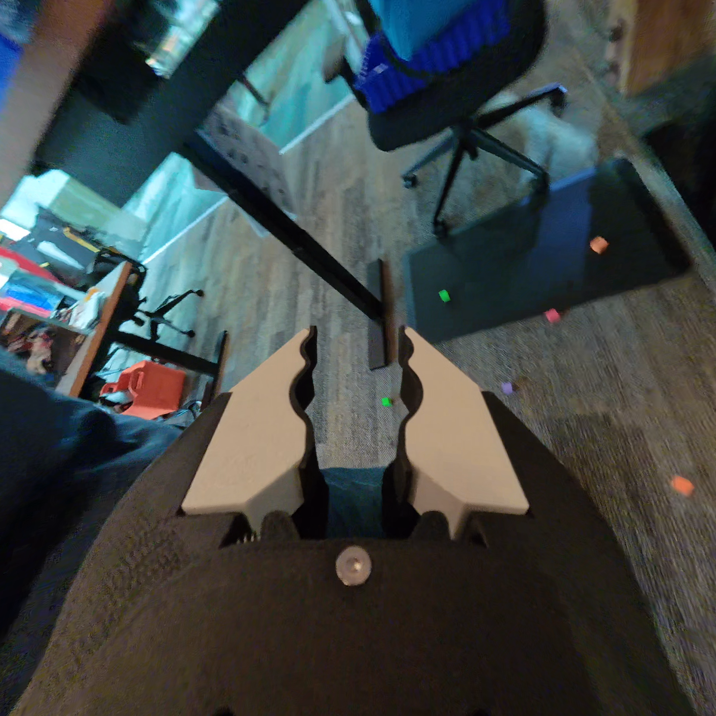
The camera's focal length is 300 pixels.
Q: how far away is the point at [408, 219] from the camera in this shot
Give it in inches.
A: ~56.9 in.
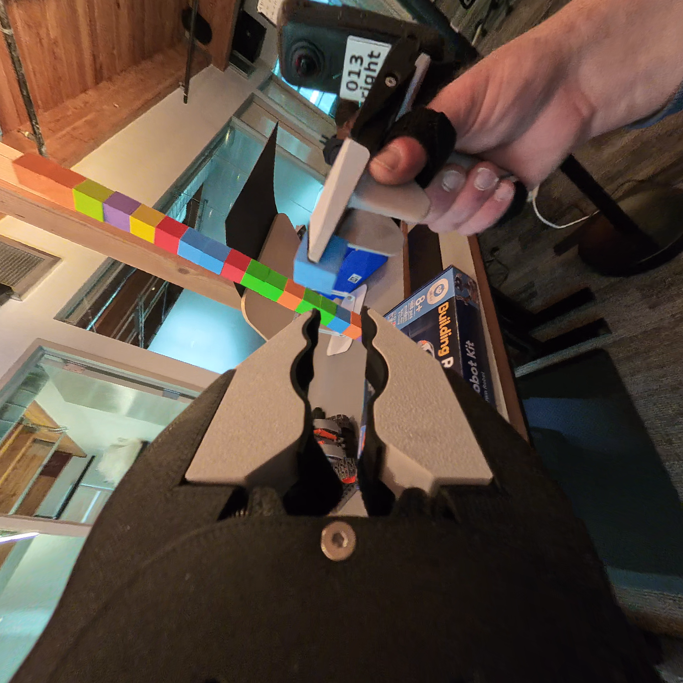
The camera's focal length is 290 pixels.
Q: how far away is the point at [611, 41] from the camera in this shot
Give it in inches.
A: ~5.7 in.
